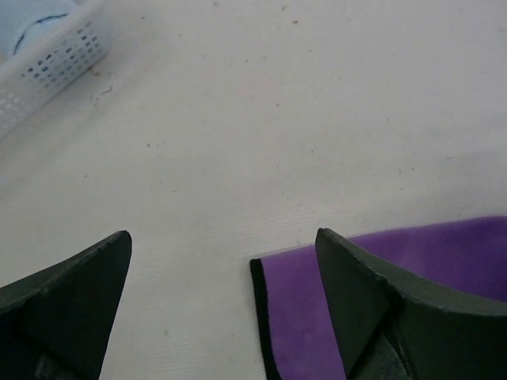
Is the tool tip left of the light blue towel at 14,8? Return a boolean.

False

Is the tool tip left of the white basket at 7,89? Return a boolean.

False

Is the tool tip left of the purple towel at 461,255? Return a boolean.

True

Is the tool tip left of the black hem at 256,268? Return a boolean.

True

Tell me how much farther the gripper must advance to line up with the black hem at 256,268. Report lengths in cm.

~7.7 cm.

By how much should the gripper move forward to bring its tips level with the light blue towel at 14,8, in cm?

~28.4 cm.

